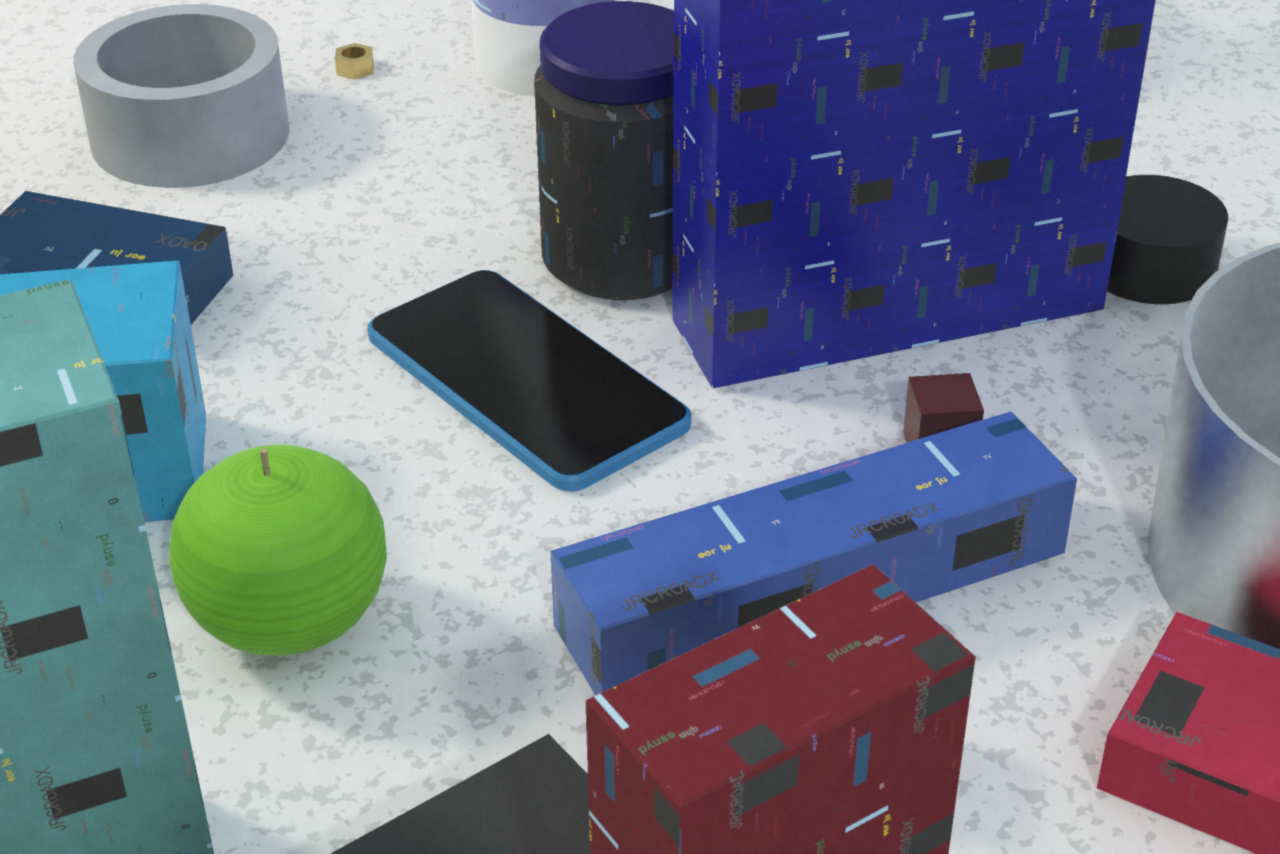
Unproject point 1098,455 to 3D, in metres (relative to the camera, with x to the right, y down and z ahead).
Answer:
(0.184, 0.011, 0.805)

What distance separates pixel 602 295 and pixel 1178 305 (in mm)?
254

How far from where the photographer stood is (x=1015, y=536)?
0.740 metres

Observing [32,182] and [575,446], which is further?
[32,182]

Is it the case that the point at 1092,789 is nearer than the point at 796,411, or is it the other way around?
the point at 1092,789

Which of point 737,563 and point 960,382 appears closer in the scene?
point 737,563

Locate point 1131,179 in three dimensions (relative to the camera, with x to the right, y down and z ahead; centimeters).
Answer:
(22.3, -11.2, 91.1)

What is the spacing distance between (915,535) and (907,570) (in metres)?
0.016

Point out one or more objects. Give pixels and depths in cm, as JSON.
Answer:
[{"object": "jar", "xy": [607, 148], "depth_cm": 83.7}]

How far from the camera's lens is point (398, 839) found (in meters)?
0.597

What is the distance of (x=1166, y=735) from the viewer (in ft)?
2.130

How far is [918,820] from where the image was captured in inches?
19.25

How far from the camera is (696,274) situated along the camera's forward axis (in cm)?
82.9

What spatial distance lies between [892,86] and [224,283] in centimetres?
31.7

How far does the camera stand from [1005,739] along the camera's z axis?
2.249 feet

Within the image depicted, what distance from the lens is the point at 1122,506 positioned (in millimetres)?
780

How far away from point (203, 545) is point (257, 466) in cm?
3.4

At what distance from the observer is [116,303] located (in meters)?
0.758
